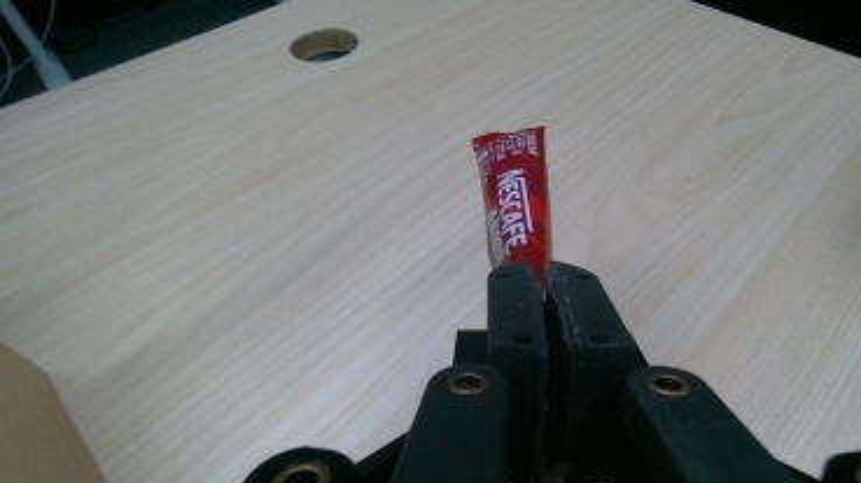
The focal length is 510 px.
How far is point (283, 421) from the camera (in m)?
0.19
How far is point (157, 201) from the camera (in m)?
0.27
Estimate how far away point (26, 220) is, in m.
0.26
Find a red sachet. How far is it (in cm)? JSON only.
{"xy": [514, 206], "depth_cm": 13.7}
